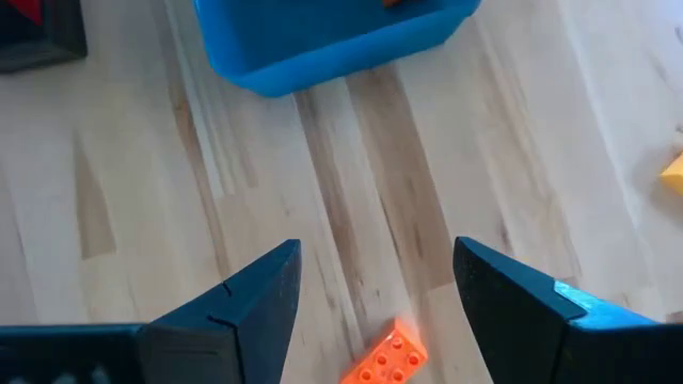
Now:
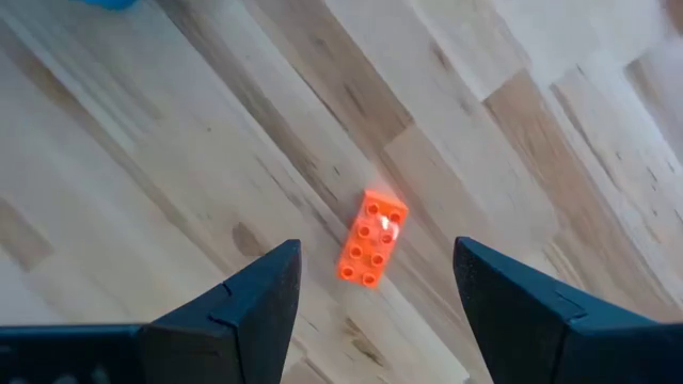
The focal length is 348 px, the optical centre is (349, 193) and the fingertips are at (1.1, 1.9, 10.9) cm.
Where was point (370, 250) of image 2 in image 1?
[379, 379]
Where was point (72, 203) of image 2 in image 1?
[150, 218]
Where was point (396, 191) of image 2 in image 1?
[422, 336]
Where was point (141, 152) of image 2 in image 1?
[225, 204]
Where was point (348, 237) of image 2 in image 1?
[364, 358]
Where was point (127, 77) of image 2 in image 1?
[245, 145]
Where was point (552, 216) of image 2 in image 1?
out of view
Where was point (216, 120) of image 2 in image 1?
[297, 206]
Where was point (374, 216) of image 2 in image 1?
[395, 350]
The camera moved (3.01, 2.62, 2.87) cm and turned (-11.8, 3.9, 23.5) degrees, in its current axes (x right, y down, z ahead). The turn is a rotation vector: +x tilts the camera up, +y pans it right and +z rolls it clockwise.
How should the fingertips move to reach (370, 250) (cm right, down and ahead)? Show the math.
Match in image 1: (379, 379)
Lens distortion: small
With the camera's turn undone = (379, 379) rotated by (11.8, -3.9, -23.5) degrees = (406, 276)
Disparity in x = 406 - 370 = 36 px
Pixels from centre = 406 - 349 = 57 px
Depth = (focal length * move right - pixels from centre * move ahead) / disparity = (348 * 3.01 - 57 * 2.87) / 36 = (1047.48 - 163.59) / 36 = 883.89 / 36 = 24.6 cm
Right of the camera = (x - centre x) * depth / focal length = (370 - 349) * 24.6 / 348 = 1.5 cm
Down from the camera = (y - centre y) * depth / focal length = (250 - 193) * 24.6 / 348 = 4.0 cm
From the fingertips = (right, down, depth) - fingertips = (1.5, 4.0, 24.6) - (1.1, 1.9, 10.9) = (0.4, 2.1, 13.7) cm
Is that point where the fingertips would close? no
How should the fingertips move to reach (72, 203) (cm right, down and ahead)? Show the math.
Match in image 1: (150, 218)
Lens distortion: small
With the camera's turn undone = (150, 218) rotated by (11.8, -3.9, -23.5) degrees = (135, 232)
Disparity in x = 135 - 72 = 63 px
Pixels from centre = 135 - 349 = -214 px
Depth = (focal length * move right - pixels from centre * move ahead) / disparity = (348 * 3.01 - (-214) * 2.87) / 63 = (1047.48 - (-614.18)) / 63 = 1661.66 / 63 = 26.4 cm
Right of the camera ≈ -21.4 cm
Down from the camera ≈ 0.8 cm
From the fingertips = (right, down, depth) - fingertips = (-21.4, 0.8, 26.4) - (1.1, 1.9, 10.9) = (-22.5, -1.1, 15.5) cm
Is that point where the fingertips would close? no
